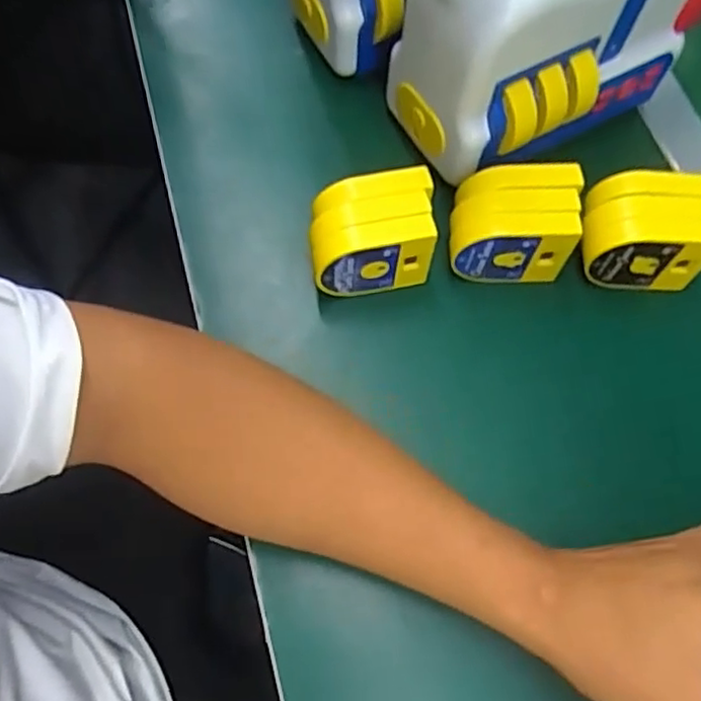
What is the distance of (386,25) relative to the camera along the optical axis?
45.8 centimetres

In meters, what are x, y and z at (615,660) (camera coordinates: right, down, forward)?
(0.112, 0.131, 0.282)

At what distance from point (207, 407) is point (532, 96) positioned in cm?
26.4

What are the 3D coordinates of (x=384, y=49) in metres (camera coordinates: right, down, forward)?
(0.024, -0.212, 0.469)

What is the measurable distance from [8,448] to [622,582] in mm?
274

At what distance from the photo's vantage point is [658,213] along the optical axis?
401 mm

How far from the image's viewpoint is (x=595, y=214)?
41.6 centimetres

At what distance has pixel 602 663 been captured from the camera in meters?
0.285

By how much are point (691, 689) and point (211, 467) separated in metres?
0.229

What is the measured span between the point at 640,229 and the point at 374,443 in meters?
0.213

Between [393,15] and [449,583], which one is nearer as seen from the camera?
[449,583]

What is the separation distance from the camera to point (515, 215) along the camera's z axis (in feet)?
1.300

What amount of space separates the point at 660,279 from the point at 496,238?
120 millimetres

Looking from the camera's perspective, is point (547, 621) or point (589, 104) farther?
point (589, 104)

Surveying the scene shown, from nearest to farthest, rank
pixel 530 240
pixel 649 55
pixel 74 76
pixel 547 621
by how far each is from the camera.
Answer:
pixel 547 621 < pixel 530 240 < pixel 649 55 < pixel 74 76

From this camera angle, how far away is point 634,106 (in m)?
0.482

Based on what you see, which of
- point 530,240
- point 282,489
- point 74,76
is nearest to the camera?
point 282,489

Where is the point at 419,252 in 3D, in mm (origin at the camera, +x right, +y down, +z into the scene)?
(42, -59, 403)

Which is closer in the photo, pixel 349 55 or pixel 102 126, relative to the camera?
pixel 349 55

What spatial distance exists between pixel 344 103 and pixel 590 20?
17.7 centimetres

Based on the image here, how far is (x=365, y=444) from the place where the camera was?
1.100 ft

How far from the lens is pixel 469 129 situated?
0.402 m

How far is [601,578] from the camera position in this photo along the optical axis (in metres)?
0.303
